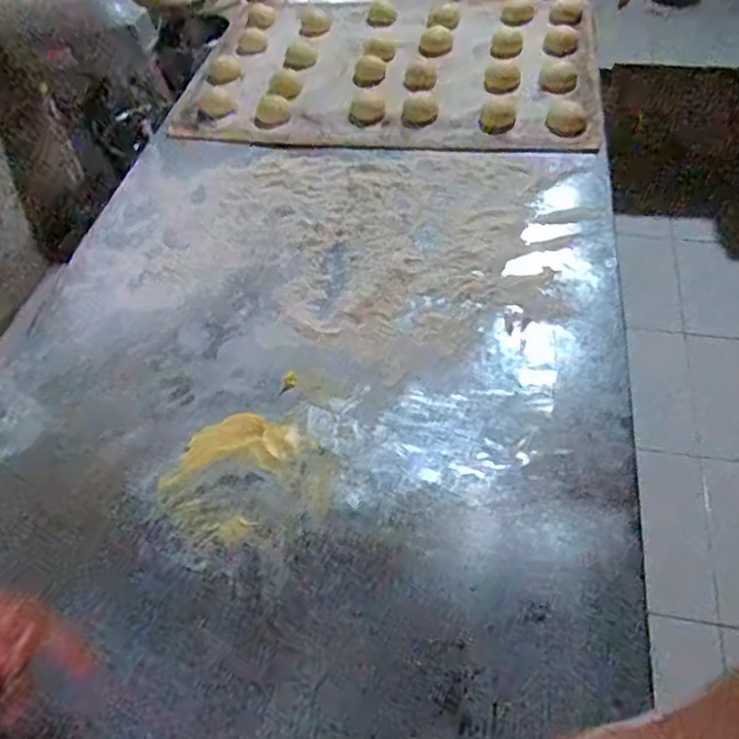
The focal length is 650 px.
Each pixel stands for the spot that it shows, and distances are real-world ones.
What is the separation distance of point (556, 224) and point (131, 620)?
1.959 feet

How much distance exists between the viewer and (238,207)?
842 mm

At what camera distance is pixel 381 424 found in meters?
0.604

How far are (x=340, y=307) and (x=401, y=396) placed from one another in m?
0.137

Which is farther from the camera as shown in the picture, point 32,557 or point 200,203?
point 200,203

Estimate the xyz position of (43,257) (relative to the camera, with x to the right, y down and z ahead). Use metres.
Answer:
(-1.038, -0.358, 2.096)

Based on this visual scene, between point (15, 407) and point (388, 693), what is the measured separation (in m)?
0.450

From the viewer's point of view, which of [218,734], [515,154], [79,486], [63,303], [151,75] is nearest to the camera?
[218,734]

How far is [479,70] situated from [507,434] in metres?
0.662

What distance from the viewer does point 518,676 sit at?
461 millimetres

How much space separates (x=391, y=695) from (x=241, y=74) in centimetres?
94.8

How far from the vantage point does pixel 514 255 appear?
731 millimetres

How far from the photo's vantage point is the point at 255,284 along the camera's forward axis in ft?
2.439

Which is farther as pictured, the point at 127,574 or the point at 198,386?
the point at 198,386

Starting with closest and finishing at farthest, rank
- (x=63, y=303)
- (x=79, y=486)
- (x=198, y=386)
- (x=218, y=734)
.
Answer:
(x=218, y=734), (x=79, y=486), (x=198, y=386), (x=63, y=303)

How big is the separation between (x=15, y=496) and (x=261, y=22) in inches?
36.17

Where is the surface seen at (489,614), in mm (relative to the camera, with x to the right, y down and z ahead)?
(91, 185, 490)

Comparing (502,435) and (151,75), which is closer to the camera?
(502,435)

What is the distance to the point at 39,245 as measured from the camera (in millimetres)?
2082

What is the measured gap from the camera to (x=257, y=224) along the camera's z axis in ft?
2.686

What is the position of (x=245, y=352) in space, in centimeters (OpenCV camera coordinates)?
(-12.8, -1.8, 67.7)

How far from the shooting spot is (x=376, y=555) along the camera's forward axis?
52.4cm

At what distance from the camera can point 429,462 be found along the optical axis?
577 mm
